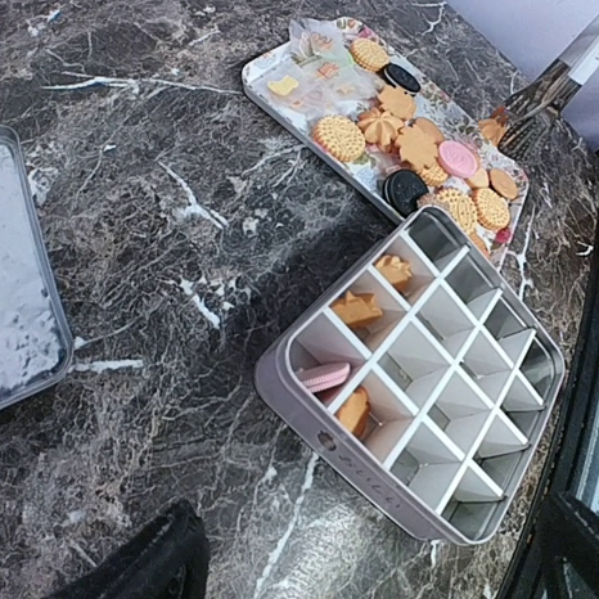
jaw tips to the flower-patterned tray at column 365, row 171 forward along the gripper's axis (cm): 32
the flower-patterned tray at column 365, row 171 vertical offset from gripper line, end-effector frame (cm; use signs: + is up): 3
